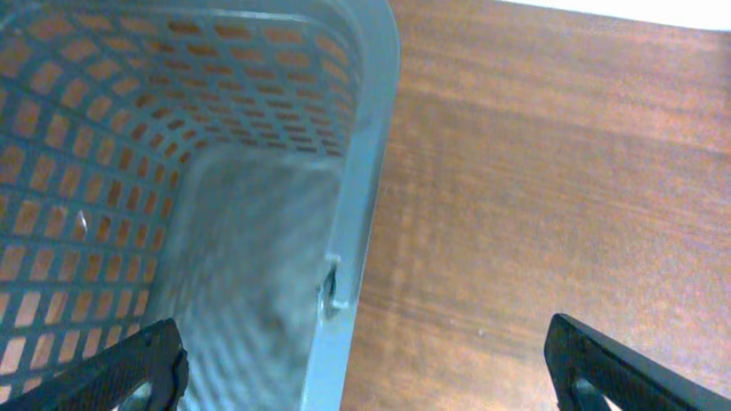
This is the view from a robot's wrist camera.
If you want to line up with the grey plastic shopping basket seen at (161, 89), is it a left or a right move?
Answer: left
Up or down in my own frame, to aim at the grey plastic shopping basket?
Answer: up
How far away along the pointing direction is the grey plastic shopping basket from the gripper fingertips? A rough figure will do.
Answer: 0.27 meters
